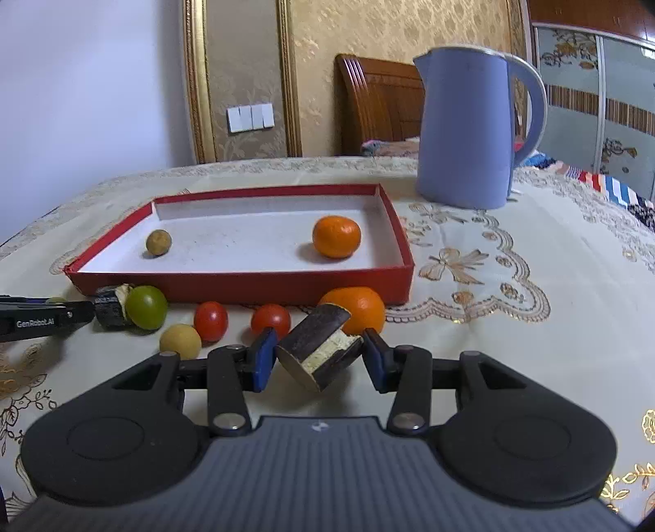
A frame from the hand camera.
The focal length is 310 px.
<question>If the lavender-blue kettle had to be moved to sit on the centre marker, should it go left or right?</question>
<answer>Left</answer>
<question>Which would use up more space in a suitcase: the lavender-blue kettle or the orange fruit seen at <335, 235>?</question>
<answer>The lavender-blue kettle</answer>
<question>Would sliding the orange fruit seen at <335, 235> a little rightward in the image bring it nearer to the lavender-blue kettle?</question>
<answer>Yes</answer>
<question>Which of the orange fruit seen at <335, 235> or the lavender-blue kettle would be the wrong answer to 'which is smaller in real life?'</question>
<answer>The lavender-blue kettle</answer>
